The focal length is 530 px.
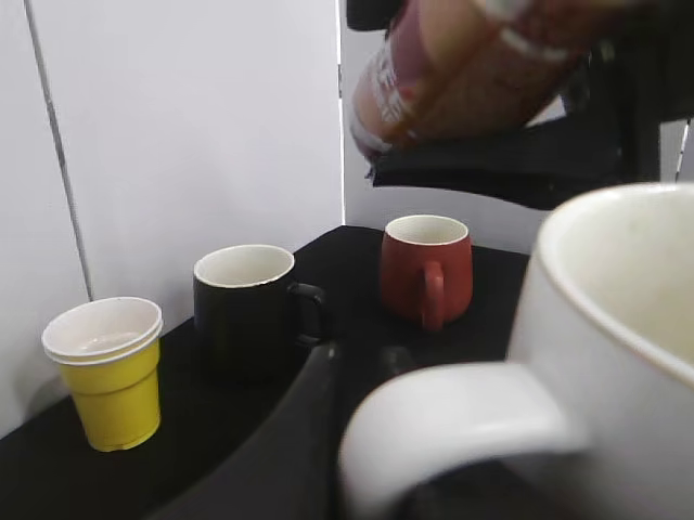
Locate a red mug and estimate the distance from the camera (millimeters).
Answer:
[425,268], 461 millimeters

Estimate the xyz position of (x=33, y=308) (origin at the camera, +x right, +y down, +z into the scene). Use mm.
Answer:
(-220, 46, 377)

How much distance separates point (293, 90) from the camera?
2.016 feet

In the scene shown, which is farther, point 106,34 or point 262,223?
point 262,223

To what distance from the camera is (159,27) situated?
0.44 m

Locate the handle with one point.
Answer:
(455, 434)

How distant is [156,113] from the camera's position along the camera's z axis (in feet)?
1.47

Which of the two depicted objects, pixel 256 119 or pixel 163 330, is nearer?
pixel 163 330

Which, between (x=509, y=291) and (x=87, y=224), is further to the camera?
(x=509, y=291)

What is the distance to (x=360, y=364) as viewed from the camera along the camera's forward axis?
0.44m

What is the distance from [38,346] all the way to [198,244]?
0.17 metres

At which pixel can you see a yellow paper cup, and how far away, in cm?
(104,369), 32.6 cm

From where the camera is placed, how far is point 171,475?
0.34m

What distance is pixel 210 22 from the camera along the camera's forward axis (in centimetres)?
48.6

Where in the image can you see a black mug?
(251, 304)

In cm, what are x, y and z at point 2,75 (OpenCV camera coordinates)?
(-21.7, -10.5, 33.9)

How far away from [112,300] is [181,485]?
0.14 metres

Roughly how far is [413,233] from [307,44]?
0.27 meters

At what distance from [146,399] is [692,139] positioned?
565mm

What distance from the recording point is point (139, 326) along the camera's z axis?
0.37 meters

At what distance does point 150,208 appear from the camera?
456 mm
